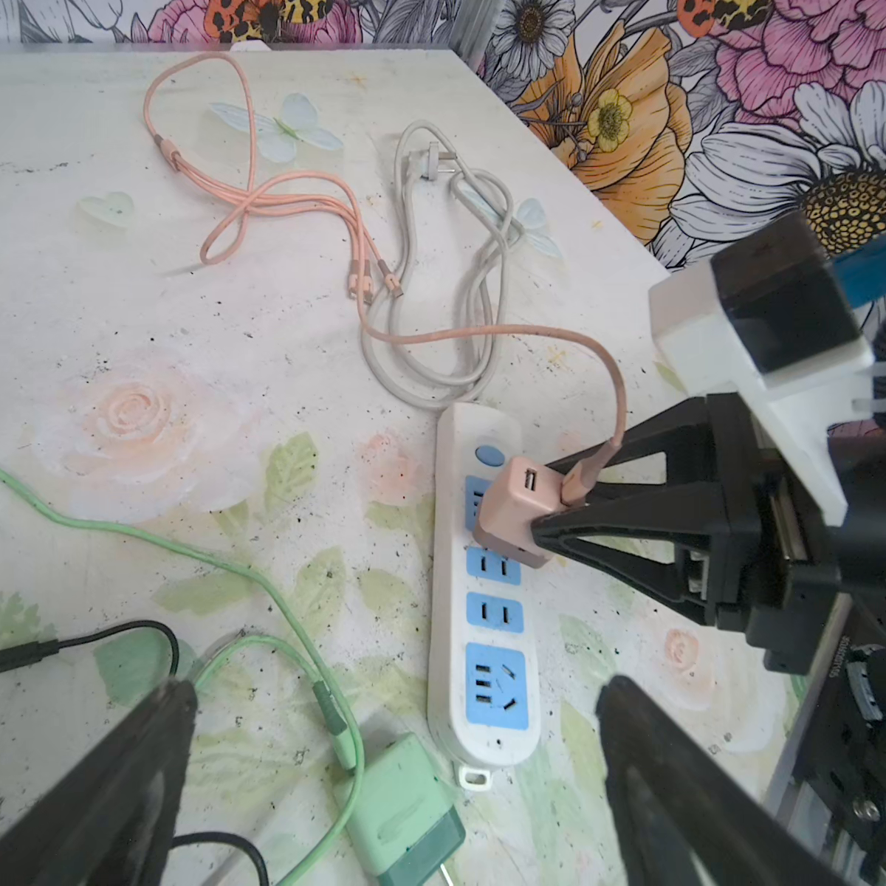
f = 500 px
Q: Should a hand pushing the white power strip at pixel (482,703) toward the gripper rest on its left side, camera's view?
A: no
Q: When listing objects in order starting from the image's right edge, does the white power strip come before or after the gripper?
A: before
